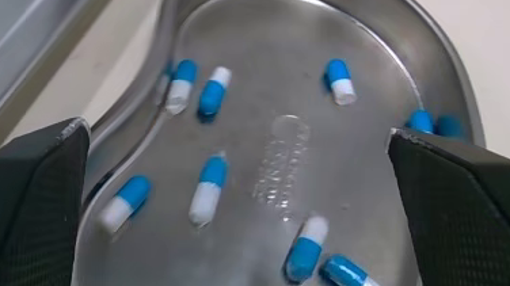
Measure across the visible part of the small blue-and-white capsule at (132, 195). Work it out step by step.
Physical size ≈ 1.9 cm
Edges: (105, 228), (147, 177)
Apparent size = √((147 − 105)² + (228 − 177)²) = 66 px
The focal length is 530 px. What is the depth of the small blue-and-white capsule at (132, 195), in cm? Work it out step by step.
Distance from the camera = focal length × physical size ÷ apparent size = 530 × 1.9 ÷ 66 = 15.3 cm
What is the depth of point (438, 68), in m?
0.19
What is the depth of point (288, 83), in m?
0.20
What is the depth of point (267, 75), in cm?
19.8
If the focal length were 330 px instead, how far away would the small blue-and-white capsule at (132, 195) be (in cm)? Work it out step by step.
Distance from the camera = focal length × physical size ÷ apparent size = 330 × 1.9 ÷ 66 = 9.5 cm
